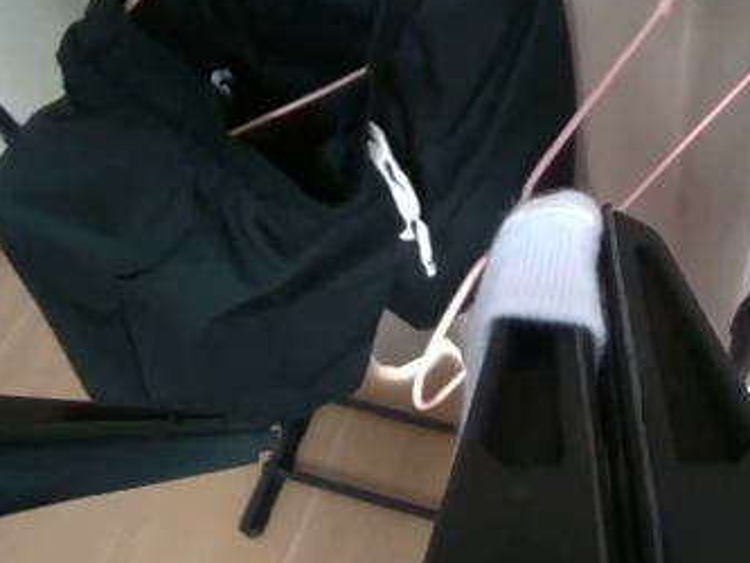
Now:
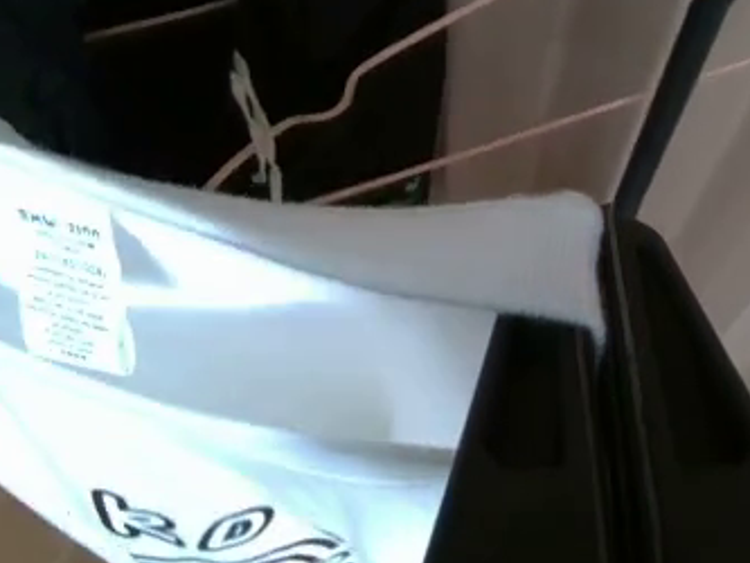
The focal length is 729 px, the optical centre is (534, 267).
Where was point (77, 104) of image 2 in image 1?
[236, 196]
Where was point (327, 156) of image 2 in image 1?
[461, 202]
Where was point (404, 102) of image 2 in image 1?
[538, 137]
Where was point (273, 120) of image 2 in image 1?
[414, 182]
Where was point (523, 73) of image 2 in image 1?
[656, 84]
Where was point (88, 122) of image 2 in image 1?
[248, 211]
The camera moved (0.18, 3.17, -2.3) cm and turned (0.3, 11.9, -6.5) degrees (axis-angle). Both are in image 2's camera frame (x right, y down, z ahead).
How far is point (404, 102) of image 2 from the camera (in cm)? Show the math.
In image 1: (538, 137)
Lens distortion: small
With the camera's turn undone = (538, 137) rotated by (-0.3, -11.9, 6.5) degrees = (400, 131)
Shift in y = 131 - 102 = 29 px
Pixels from centre = 131 - 267 = -136 px
Depth = (focal length * move down - pixels from centre * move ahead) / shift = (729 * 3.17 - (-136) * (-2.3)) / 29 = (2310.93 - 312.8) / 29 = 1998.13 / 29 = 68.9 cm
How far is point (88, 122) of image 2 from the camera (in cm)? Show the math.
In image 1: (248, 211)
Lens distortion: small
With the camera's turn undone = (248, 211) rotated by (-0.3, -11.9, 6.5) degrees = (65, 164)
Shift in y = 164 - 122 = 42 px
Pixels from centre = 164 - 267 = -103 px
Depth = (focal length * move down - pixels from centre * move ahead) / shift = (729 * 3.17 - (-103) * (-2.3)) / 42 = (2310.93 - 236.9) / 42 = 2074.03 / 42 = 49.4 cm
